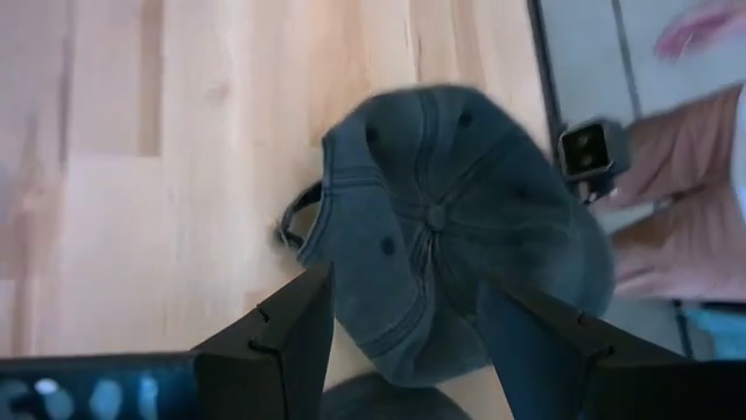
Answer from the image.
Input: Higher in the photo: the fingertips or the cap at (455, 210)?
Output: the cap at (455, 210)
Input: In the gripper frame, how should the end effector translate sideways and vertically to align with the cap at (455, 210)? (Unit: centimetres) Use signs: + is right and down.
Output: (4.4, 3.2)
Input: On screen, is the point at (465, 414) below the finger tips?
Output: yes
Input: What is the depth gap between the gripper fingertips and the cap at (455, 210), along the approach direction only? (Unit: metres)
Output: 0.149
